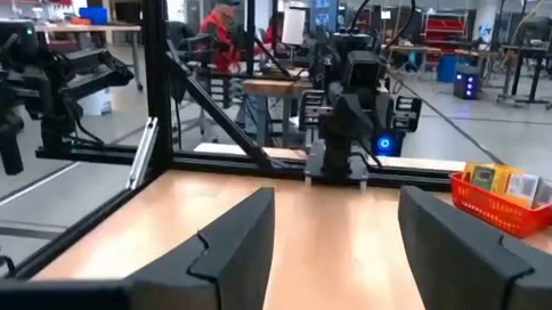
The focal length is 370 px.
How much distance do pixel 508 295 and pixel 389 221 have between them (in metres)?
0.565

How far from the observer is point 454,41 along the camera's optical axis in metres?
5.476

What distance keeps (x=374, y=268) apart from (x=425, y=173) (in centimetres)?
34.0

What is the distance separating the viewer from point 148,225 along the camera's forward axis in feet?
1.898

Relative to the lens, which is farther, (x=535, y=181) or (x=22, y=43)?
(x=22, y=43)

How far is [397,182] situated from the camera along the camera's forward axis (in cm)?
71.7

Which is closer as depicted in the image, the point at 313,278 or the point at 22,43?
the point at 313,278

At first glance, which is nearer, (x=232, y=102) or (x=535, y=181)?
(x=535, y=181)

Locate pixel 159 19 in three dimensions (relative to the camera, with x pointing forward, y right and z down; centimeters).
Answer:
(69.7, -21.6, -25.1)

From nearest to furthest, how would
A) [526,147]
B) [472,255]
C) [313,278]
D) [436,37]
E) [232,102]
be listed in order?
[472,255], [313,278], [232,102], [526,147], [436,37]

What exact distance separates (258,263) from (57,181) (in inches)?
121.14

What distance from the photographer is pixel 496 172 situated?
0.609 m

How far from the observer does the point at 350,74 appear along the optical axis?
54.6 centimetres

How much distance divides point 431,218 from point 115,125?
405.9 cm

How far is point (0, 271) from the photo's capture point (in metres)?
0.457

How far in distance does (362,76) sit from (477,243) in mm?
503

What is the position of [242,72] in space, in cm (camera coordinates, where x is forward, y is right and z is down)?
(217.7, -19.3, -48.5)

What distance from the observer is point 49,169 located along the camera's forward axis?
2974mm

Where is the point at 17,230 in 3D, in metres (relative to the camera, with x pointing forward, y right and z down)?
(2.123, -1.383, 0.405)

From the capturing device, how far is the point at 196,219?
59.4 cm

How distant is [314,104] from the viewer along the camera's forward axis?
0.556m

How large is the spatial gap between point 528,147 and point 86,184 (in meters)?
4.179

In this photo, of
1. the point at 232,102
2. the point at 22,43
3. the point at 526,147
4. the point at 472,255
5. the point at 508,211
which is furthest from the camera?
the point at 526,147
